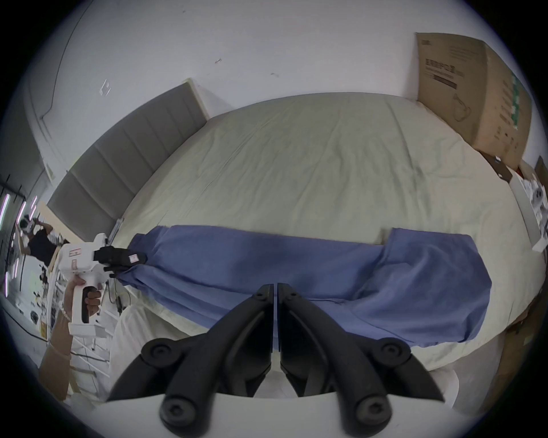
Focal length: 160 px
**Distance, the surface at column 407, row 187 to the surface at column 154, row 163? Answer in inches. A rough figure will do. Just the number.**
40

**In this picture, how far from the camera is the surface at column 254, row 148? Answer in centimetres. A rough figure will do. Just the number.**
46

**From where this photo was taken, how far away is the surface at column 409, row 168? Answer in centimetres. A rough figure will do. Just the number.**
26

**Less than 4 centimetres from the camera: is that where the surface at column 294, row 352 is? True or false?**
False

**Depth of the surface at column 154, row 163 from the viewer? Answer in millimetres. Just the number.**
678

